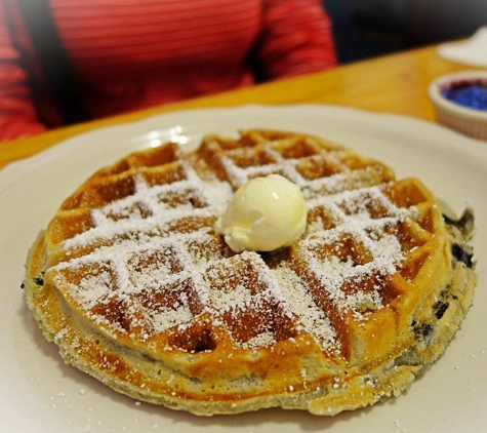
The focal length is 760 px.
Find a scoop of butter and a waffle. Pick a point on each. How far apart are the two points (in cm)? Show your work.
Scoop of butter: at (264, 214), depth ~ 31.7 cm
Waffle: at (251, 305), depth ~ 29.8 cm
Difference in the image plane ~ 3.6 cm
Depth difference = 31.7 - 29.8 = 1.9 cm
Distance = sqrt(difference in the image plane**2 + depth difference**2) = sqrt(3.6**2 + 1.9**2) = 4.1 cm
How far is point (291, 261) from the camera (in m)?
0.323
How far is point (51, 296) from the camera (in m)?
0.316
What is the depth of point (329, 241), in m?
0.330
